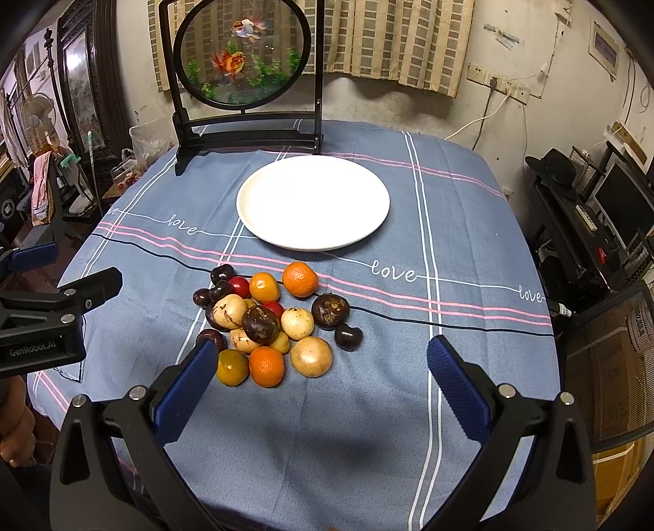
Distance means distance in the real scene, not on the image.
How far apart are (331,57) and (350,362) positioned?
1085mm

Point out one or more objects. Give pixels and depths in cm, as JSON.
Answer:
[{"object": "desk", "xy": [470, 228], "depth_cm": 39.2}, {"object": "white plate", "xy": [312, 202], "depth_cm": 42.9}]

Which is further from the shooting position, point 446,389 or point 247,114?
point 247,114

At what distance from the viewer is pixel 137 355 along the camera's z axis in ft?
0.841

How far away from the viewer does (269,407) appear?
0.235m

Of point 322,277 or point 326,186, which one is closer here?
point 322,277

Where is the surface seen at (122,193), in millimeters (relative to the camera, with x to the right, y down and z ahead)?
(-1013, -367, 920)

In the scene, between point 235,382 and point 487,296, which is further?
point 487,296

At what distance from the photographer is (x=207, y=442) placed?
0.204 m

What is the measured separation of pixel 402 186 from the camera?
45.6cm

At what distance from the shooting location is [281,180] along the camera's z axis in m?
0.458

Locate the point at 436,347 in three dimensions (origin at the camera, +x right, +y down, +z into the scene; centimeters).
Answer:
(4.9, 3.6, 9.9)

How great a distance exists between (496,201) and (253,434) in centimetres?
61.1

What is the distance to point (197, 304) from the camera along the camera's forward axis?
30.0 cm

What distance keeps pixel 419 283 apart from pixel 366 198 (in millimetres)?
182

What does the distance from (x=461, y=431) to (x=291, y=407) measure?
0.197 metres

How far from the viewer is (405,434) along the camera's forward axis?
0.216 m

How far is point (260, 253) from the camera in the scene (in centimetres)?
36.6
